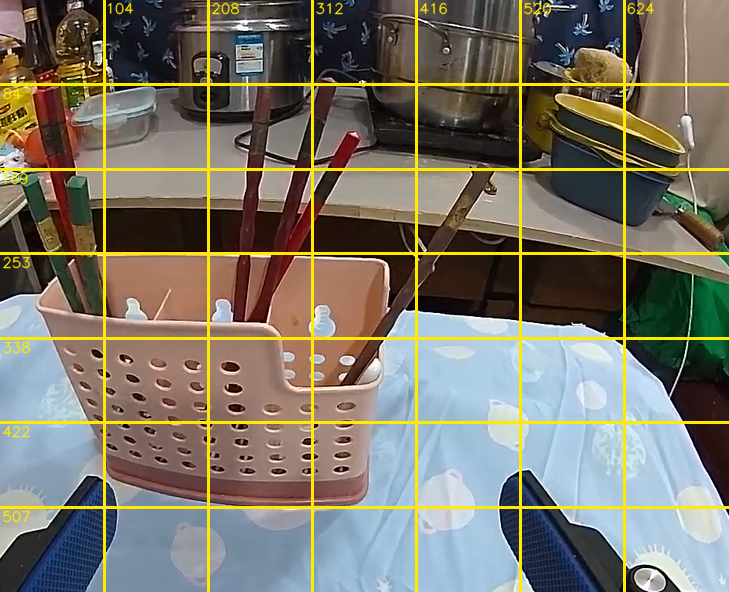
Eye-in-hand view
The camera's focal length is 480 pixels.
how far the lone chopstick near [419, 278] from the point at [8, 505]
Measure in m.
0.317 metres.
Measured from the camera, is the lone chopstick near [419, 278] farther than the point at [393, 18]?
No.
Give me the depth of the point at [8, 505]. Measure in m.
0.245 metres.
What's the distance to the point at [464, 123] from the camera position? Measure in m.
0.733 metres.
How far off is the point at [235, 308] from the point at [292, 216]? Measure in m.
0.069 metres.
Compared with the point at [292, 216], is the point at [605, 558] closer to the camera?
Yes.
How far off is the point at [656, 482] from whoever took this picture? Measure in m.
0.301 metres.
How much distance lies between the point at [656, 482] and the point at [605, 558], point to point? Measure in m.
0.305 metres.
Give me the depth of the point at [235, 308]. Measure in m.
0.268 metres.
